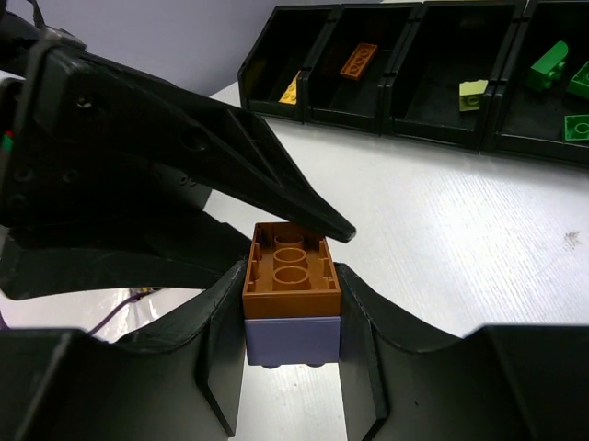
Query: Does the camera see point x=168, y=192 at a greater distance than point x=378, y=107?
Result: No.
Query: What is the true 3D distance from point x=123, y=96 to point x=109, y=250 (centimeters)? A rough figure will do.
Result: 6
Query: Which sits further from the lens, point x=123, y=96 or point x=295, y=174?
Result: point x=295, y=174
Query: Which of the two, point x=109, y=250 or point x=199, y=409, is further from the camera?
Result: point x=109, y=250
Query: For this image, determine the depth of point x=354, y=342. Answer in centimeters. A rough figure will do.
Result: 9
